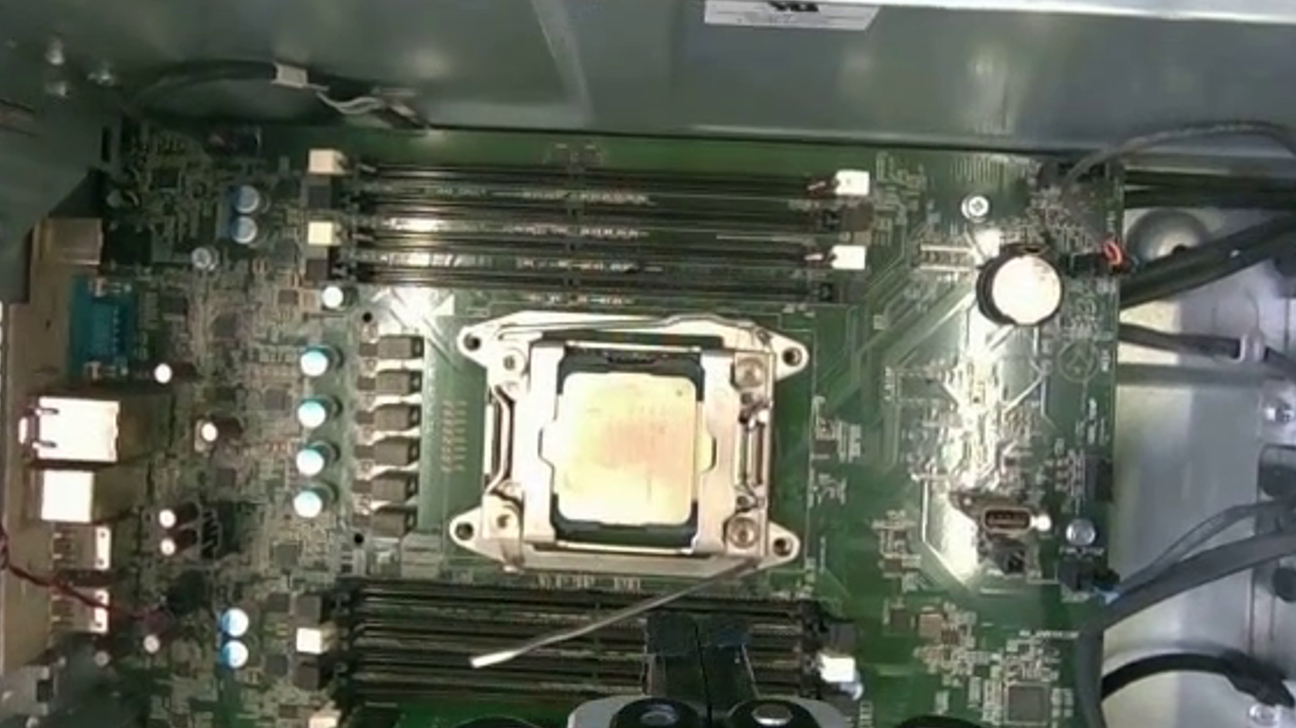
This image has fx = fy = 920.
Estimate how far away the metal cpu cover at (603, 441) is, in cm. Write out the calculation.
Physical size ≈ 8.2 cm
Edge pixels: (487, 436), (770, 450)
Size in the image = √((770 − 487)² + (450 − 436)²) = 283 px
Distance from the camera = focal length × physical size / size in the image = 920 × 8.2 / 283 = 26.7 cm
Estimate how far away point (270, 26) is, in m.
0.191
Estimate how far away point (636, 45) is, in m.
0.185
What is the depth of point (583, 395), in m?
0.264
